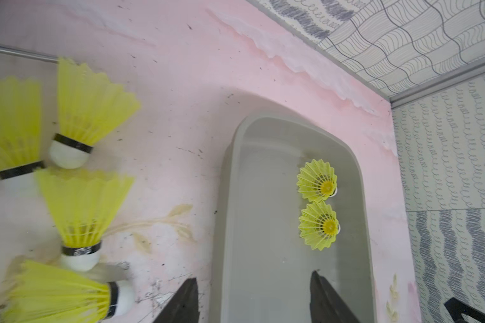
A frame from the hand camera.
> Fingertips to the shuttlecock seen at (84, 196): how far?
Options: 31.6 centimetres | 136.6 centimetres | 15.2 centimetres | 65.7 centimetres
15.2 centimetres
